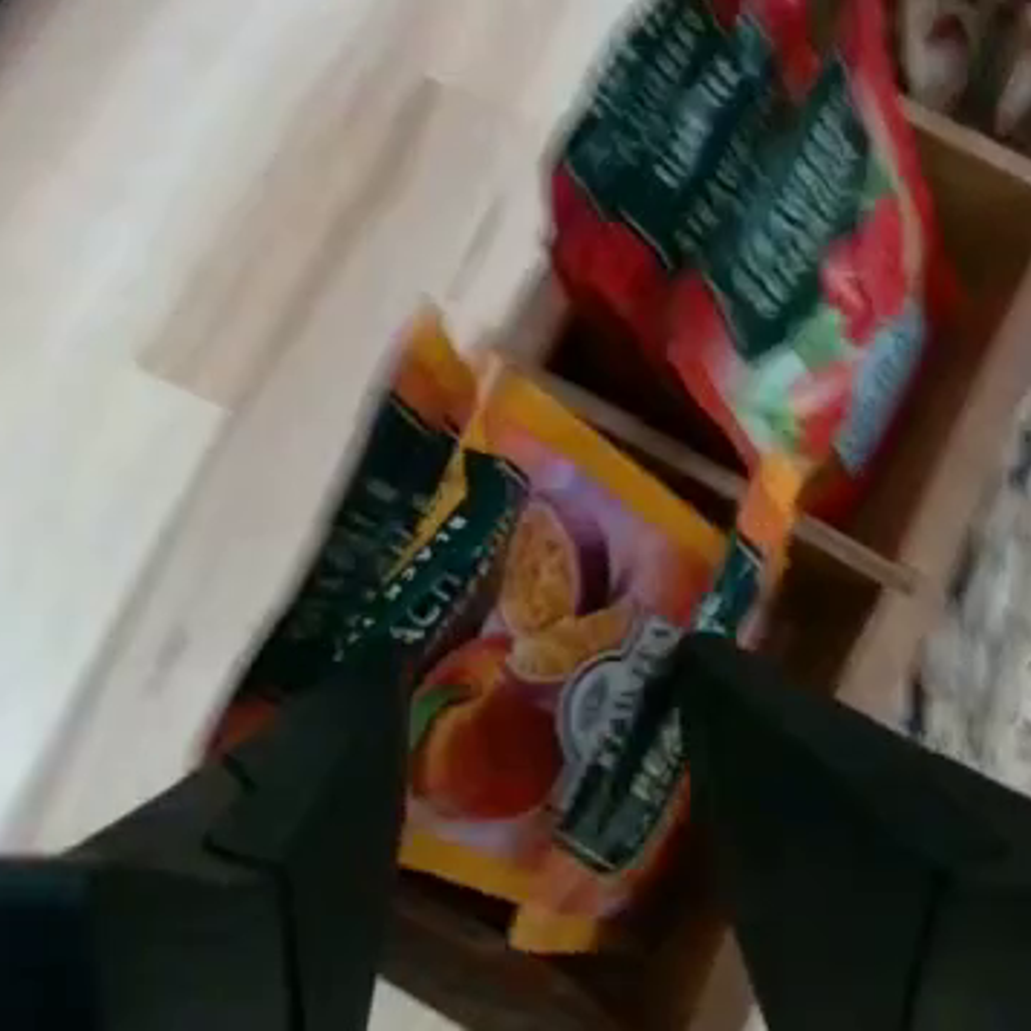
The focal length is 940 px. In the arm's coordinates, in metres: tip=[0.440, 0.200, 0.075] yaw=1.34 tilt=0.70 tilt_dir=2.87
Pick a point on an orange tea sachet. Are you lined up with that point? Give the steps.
Orange tea sachet: at (503, 642)
Going straight down, the gripper lands at: (542, 699)
Offset right in the image ≈ -0.005 m
Offset up in the image ≈ 0.007 m
Image right, in the arm's axes = (cos(yaw), sin(yaw)) = (cos(1.34), sin(1.34)) = (0.229, 0.973)
Image up, in the arm's axes = (-sin(yaw), cos(yaw)) = (-0.973, 0.229)
Move = offset right * image right + offset up * image up = -0.005 * (0.229, 0.973) + 0.007 * (-0.973, 0.229) = (-0.008, -0.003) m
Goal = tip + move = (0.440, 0.200) + (-0.008, -0.003) = (0.432, 0.197) m
Distance to move = sqrt((-0.008)^2 + (-0.003)^2) = 0.009 m
Lined up (within 0.02 m)? 0.009 < 0.02, so yes
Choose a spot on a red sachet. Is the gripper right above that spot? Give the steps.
Red sachet: at (749, 226)
Going straight down, the gripper lands at: (542, 699)
Offset right in the image ≈ 0.032 m
Offset up in the image ≈ 0.066 m
Image right, in the arm's axes = (cos(yaw), sin(yaw)) = (cos(1.34), sin(1.34)) = (0.229, 0.973)
Image up, in the arm's axes = (-sin(yaw), cos(yaw)) = (-0.973, 0.229)
Move = offset right * image right + offset up * image up = 0.032 * (0.229, 0.973) + 0.066 * (-0.973, 0.229) = (-0.057, 0.046) m
Goal = tip + move = (0.440, 0.200) + (-0.057, 0.046) = (0.383, 0.246) m
Distance to move = sqrt((-0.057)^2 + 0.046^2) = 0.073 m
Lined up (within 0.02 m)? 0.073 >= 0.02, so no
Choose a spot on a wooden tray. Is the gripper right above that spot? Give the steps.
Wooden tray: at (922, 486)
Going straight down, the gripper lands at: (542, 699)
Offset right in the image ≈ 0.065 m
Offset up in the image ≈ 0.037 m
Image right, in the arm's axes = (cos(yaw), sin(yaw)) = (cos(1.34), sin(1.34)) = (0.229, 0.973)
Image up, in the arm's axes = (-sin(yaw), cos(yaw)) = (-0.973, 0.229)
Move = offset right * image right + offset up * image up = 0.065 * (0.229, 0.973) + 0.037 * (-0.973, 0.229) = (-0.021, 0.072) m
Goal = tip + move = (0.440, 0.200) + (-0.021, 0.072) = (0.419, 0.272) m
Distance to move = sqrt((-0.021)^2 + 0.072^2) = 0.075 m
Lined up (within 0.02 m)? 0.075 >= 0.02, so no
